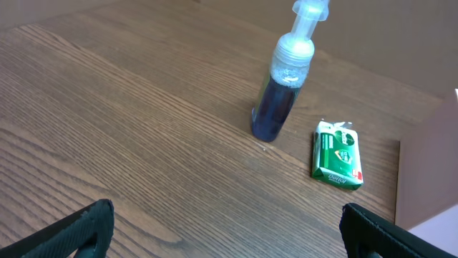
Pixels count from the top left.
What's the horizontal offset of the bottle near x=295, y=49 from the tool tip in this view? Right: 6.9 cm
hmm, the green-and-white Dettol pack... left of my hand or right? Right
Robot self-check: advance 9 cm in gripper direction; still short of the green-and-white Dettol pack? Yes
To have my jaws aim straight at the bottle, which way in my camera view: up or down? Up
